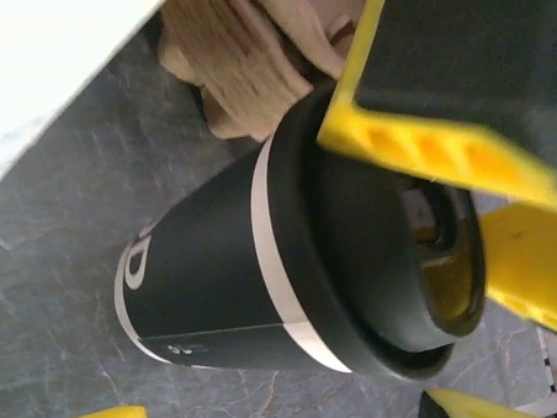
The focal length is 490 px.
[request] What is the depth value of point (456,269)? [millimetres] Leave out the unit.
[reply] 144
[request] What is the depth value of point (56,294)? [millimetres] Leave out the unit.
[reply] 190
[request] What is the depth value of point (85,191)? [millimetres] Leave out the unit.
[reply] 212
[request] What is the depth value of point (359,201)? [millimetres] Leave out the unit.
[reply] 109
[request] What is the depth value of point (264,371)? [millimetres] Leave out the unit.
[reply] 249
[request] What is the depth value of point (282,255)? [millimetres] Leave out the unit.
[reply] 113
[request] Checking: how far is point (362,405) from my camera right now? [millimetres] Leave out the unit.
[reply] 293
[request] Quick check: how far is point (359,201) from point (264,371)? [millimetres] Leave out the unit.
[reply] 167
